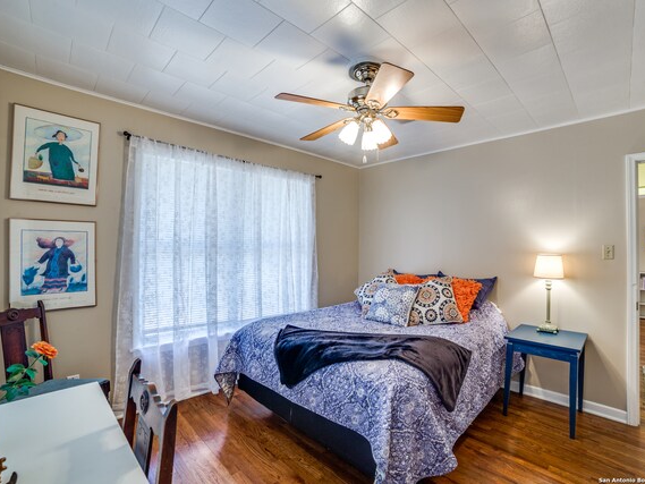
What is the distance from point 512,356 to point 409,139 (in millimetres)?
2249

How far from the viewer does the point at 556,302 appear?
9.45 ft

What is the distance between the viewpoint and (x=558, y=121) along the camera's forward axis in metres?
2.82

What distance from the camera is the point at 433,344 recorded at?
2.12 metres

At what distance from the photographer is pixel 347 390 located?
1.82 meters

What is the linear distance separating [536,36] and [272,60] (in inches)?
58.1

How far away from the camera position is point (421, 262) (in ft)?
12.6

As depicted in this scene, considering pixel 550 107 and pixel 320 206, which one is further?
pixel 320 206

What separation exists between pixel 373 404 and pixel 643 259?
7.24 metres

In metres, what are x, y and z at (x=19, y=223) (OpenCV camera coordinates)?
(-2.01, -0.12, 2.24)

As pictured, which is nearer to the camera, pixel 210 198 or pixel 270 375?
pixel 270 375

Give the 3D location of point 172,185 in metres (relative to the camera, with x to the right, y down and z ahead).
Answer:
(-1.30, -0.49, 2.89)

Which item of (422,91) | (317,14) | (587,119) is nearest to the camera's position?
(317,14)

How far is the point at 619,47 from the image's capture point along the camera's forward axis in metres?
1.74

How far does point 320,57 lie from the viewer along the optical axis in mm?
1926

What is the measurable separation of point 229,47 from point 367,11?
818mm

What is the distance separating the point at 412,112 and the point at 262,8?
99 cm

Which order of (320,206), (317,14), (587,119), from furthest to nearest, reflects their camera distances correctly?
1. (320,206)
2. (587,119)
3. (317,14)

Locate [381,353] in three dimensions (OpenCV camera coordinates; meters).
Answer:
(0.36, 0.67, 1.94)

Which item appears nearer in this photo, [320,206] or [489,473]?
[489,473]

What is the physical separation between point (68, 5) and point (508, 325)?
3.92m

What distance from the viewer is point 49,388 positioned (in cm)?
203

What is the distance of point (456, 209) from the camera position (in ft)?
11.7
